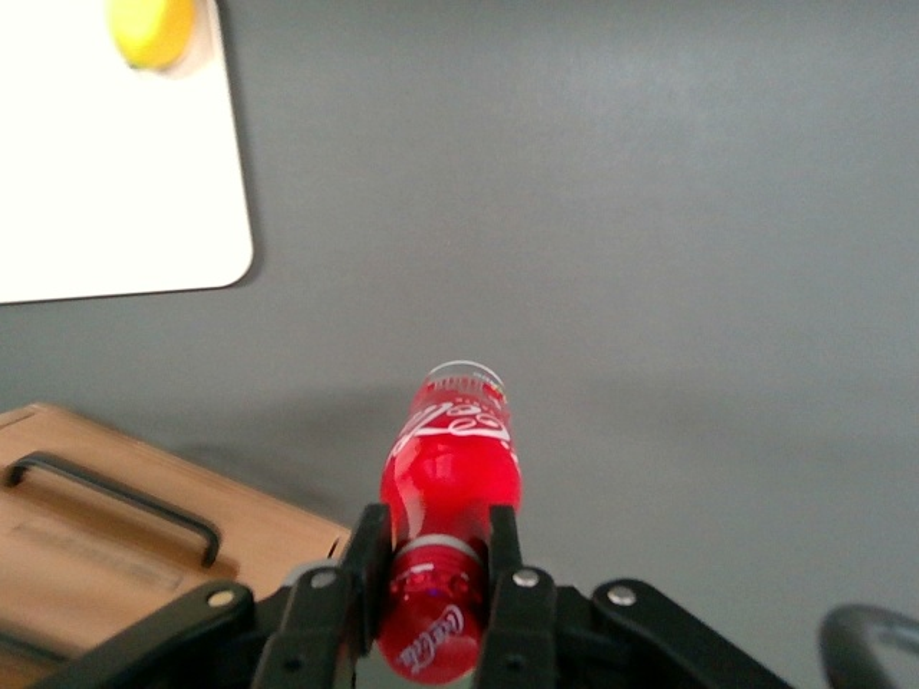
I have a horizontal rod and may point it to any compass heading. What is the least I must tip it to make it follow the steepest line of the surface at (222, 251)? 0°
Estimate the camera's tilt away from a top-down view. 12°
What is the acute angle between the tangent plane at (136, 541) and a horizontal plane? 89°
